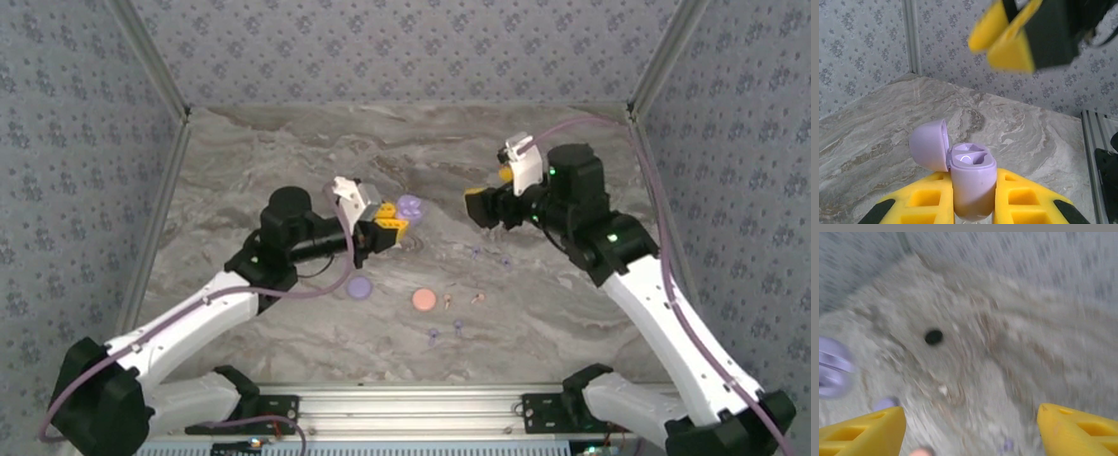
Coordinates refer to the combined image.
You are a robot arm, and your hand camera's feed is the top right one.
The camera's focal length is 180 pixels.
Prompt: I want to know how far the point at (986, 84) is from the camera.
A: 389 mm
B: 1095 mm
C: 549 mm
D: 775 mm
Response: D: 775 mm

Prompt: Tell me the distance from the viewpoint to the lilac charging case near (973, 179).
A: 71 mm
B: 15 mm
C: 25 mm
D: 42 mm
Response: A: 71 mm

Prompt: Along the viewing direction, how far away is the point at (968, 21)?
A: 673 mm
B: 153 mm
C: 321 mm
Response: A: 673 mm

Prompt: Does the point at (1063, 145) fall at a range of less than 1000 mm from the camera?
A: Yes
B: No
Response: A: Yes

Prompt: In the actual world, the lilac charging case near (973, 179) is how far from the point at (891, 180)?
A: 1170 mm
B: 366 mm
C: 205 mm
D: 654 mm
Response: B: 366 mm

